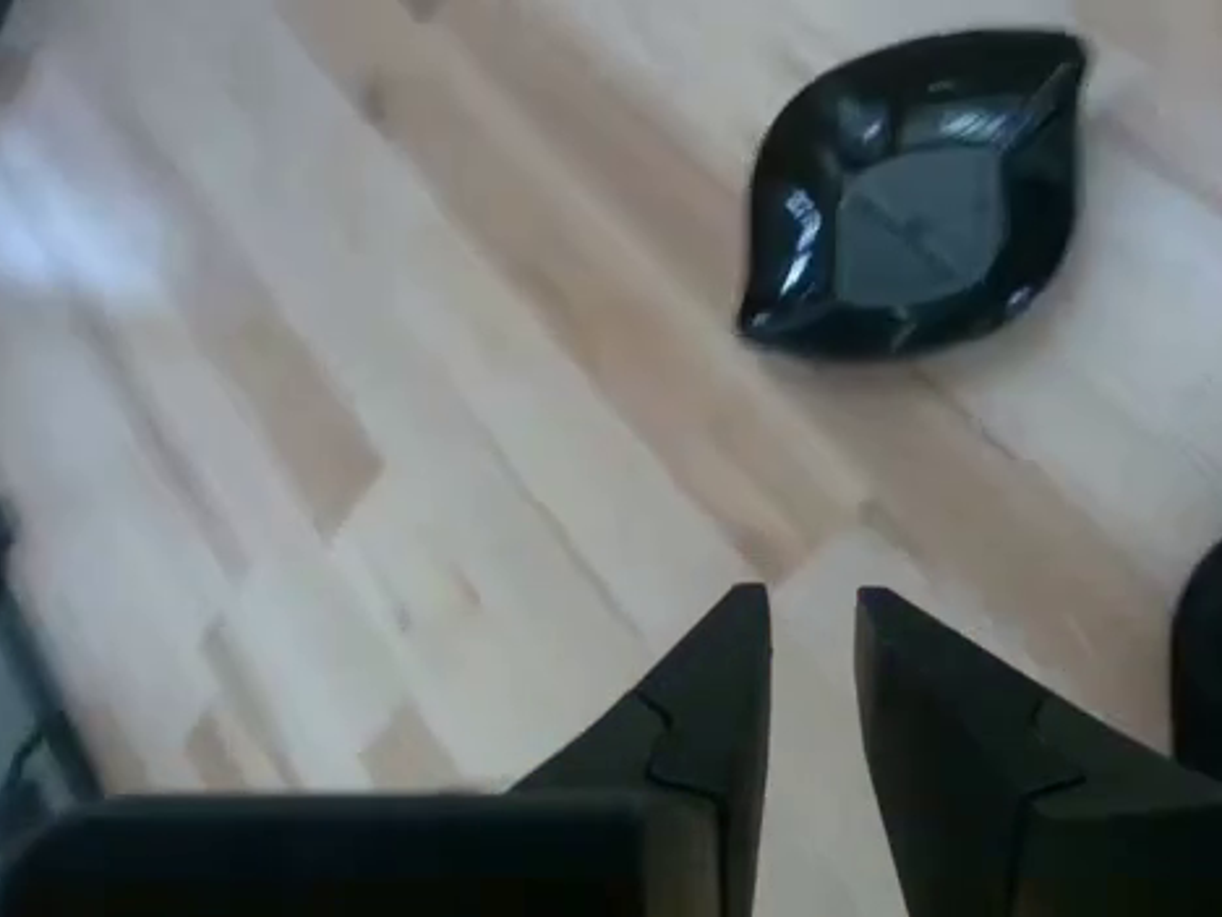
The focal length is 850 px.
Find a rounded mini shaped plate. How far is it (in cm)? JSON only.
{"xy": [915, 192], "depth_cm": 22.3}
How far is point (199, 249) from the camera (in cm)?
39.1
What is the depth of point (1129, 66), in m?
0.23
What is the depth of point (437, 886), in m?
0.04
